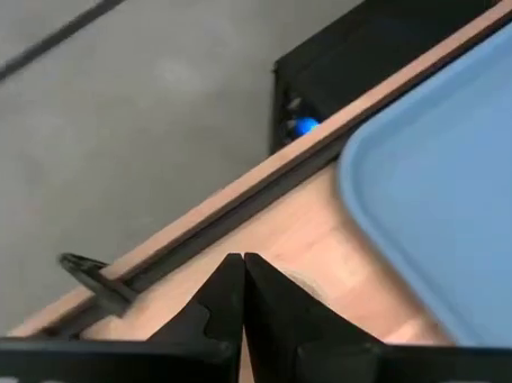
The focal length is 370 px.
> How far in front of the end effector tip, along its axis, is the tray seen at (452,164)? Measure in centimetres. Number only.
22.3
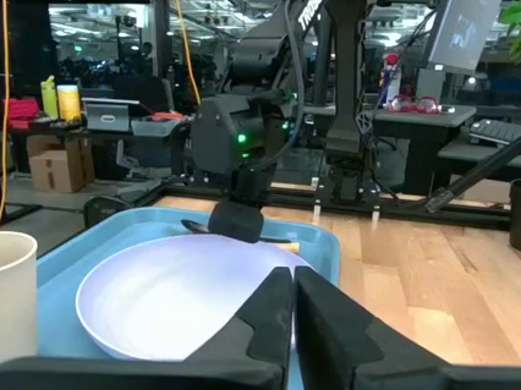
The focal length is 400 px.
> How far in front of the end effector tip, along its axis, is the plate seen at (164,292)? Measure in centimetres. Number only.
30.1
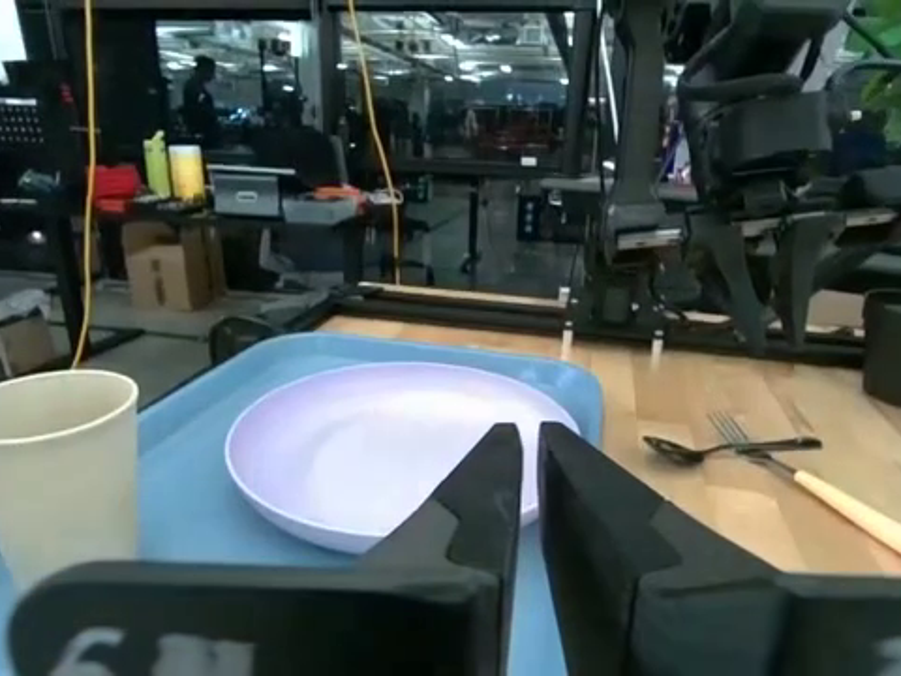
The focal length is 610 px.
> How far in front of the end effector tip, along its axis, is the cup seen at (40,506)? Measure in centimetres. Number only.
14.6
